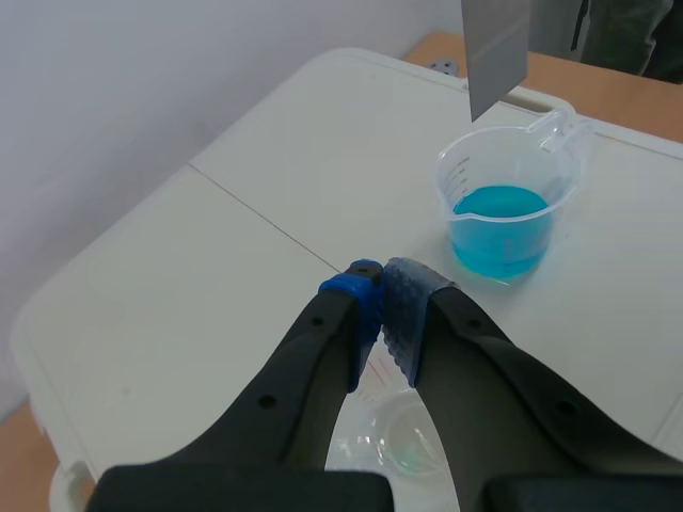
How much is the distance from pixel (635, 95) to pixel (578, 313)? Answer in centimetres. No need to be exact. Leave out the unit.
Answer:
57
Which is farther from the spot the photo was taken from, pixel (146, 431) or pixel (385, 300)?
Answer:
pixel (146, 431)
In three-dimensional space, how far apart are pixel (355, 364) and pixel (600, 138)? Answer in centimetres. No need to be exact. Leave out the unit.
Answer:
39
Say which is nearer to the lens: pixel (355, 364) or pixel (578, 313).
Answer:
pixel (355, 364)
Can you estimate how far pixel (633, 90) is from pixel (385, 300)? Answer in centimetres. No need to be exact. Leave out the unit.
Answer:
80
